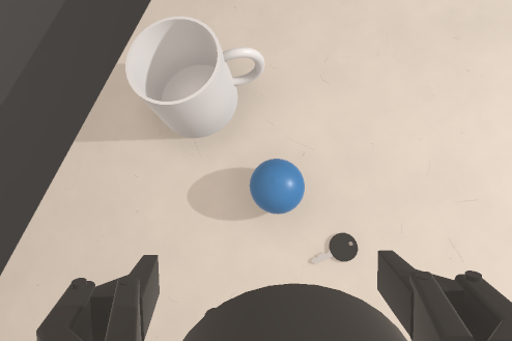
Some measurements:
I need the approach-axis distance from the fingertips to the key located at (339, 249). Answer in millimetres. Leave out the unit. 233
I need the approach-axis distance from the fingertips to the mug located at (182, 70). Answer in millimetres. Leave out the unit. 347
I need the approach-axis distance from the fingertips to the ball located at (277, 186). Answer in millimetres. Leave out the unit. 222
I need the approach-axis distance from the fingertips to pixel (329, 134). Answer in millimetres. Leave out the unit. 288
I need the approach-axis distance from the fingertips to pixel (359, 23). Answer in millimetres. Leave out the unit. 339
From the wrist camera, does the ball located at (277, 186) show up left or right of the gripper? right
